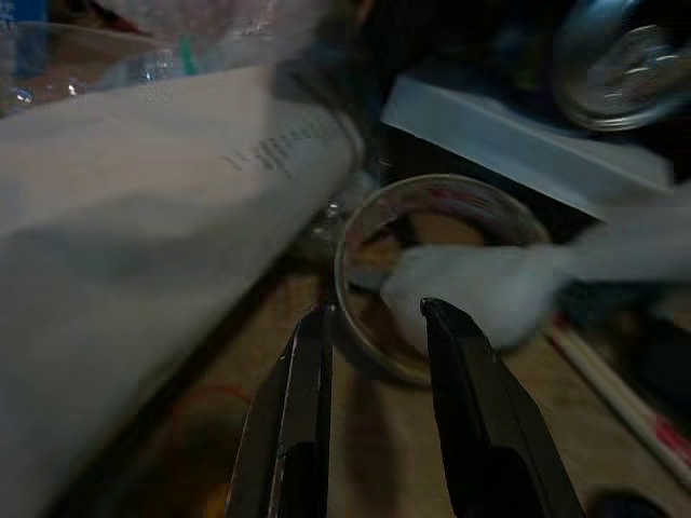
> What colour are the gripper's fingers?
The gripper's fingers are black.
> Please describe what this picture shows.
The picture shows a dimly lit, cluttered surface with a ring resembling a roll of tape, a large white package, a metal can and other items, with two dark gripper fingers in the foreground.
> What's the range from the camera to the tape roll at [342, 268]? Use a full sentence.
By my estimate, the tape roll at [342, 268] is 15.8 cm from the camera.
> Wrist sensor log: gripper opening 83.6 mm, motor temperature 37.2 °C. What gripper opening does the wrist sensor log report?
83.6 mm
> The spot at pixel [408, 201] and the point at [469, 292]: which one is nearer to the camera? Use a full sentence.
Comparing the spot at pixel [408, 201] with the point at [469, 292], the nearer to the camera is the point at [469, 292].
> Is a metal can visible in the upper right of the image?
Yes, a metal can is visible there.
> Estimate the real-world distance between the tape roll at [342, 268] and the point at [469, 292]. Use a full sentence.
The distance from the tape roll at [342, 268] to the point at [469, 292] is 4.4 cm.
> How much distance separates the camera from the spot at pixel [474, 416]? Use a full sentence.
The spot at pixel [474, 416] sits 7.2 cm from the camera.
